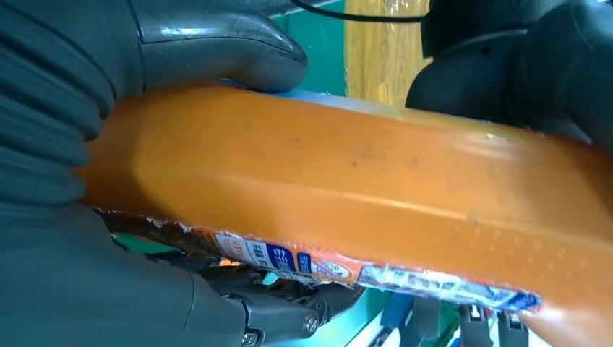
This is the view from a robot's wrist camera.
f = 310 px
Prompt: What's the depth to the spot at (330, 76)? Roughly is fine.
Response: The distance between the lens and the spot at (330, 76) is 0.37 metres.

